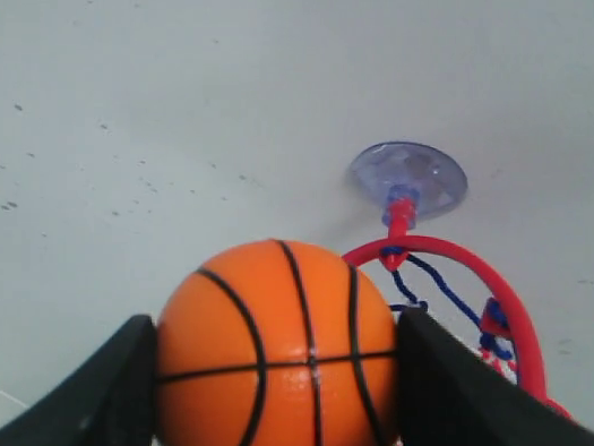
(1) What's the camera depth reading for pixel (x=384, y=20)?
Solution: 15.1 cm.
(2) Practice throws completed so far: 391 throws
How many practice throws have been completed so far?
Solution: 391 throws
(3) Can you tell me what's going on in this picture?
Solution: A small orange toy basketball is held between dark gripper fingers near a toy hoop stuck to a pale surface with a clear suction cup.
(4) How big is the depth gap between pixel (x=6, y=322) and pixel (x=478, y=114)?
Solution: 28.9 cm.
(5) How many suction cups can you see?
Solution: There is one suction cup in view.
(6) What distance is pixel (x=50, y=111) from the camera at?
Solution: 21.9 cm.
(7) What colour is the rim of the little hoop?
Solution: The rim of the hoop is red.
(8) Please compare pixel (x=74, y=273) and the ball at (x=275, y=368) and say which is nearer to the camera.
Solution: The ball at (x=275, y=368).
